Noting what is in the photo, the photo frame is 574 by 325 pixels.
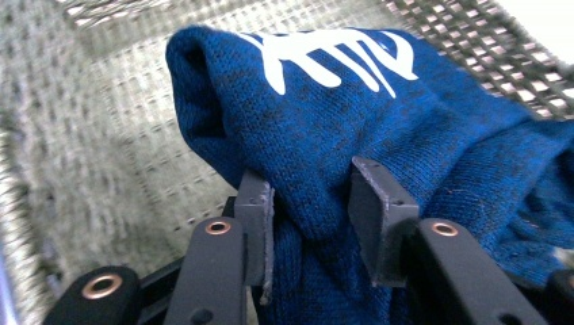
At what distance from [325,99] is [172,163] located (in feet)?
0.43

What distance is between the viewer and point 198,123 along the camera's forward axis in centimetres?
11.6

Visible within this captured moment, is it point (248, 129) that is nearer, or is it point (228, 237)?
point (228, 237)

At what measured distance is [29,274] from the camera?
0.08 m

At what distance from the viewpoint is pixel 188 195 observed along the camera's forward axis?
201mm

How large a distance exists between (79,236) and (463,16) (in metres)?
0.26

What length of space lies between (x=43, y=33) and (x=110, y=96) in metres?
0.06

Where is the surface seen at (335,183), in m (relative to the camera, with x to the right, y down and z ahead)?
(0.017, 0.007, 0.105)

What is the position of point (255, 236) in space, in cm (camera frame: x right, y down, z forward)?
(-0.8, 1.9, 7.6)

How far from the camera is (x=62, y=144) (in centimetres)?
12.6

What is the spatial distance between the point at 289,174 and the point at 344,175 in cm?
2.6

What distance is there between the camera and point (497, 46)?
197mm

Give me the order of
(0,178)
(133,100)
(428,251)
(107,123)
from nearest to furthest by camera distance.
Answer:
(428,251) < (0,178) < (107,123) < (133,100)

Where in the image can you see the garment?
(379, 110)

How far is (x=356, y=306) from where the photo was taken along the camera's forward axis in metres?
0.09

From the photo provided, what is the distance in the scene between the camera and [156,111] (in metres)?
0.22

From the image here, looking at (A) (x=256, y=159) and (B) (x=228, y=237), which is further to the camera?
(A) (x=256, y=159)

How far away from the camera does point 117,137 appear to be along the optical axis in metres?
0.20
